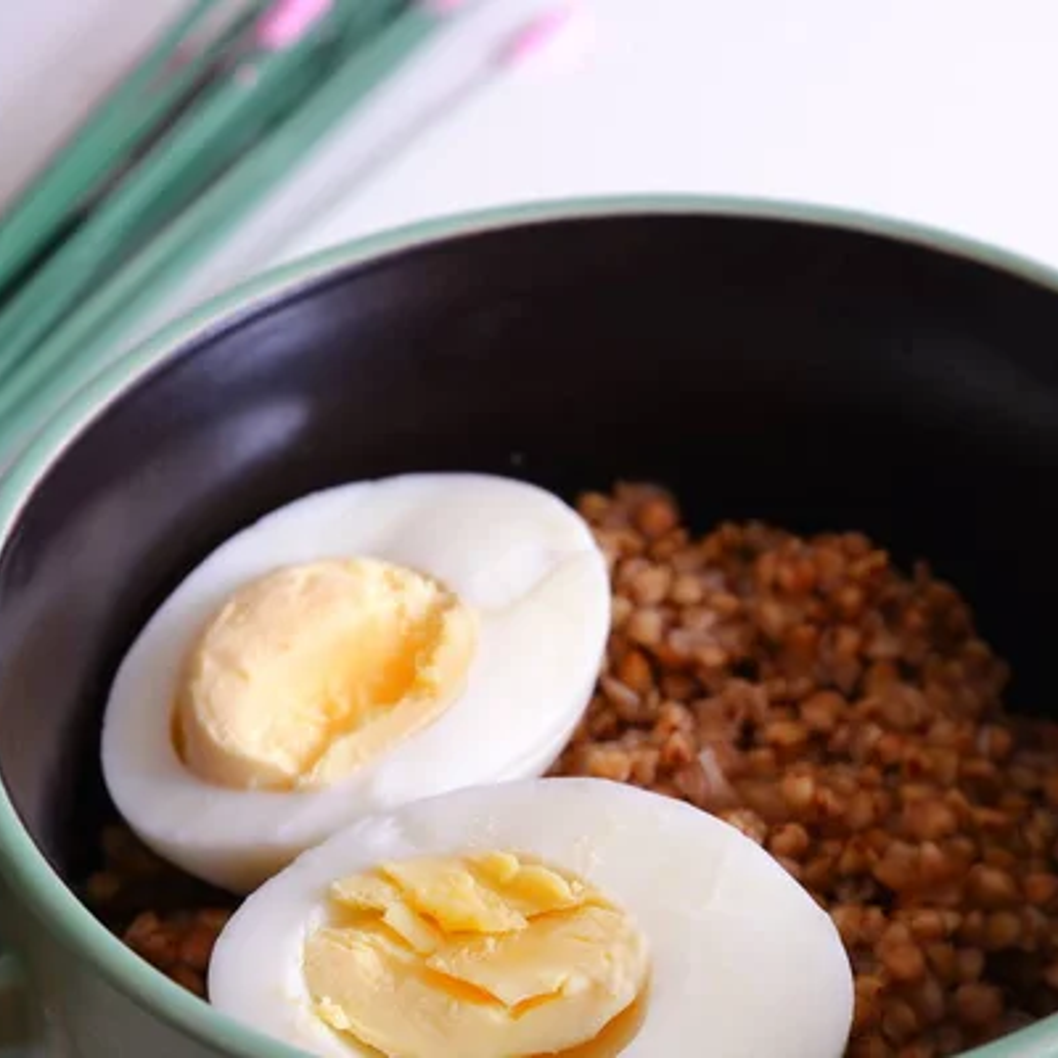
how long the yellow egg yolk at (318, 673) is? Around 3.3 cm long.
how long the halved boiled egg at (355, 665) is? Around 5.7 cm long.
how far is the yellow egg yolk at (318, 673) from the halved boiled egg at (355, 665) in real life 0.4 cm or so.
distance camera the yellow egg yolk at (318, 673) Approximately 28.6 cm.
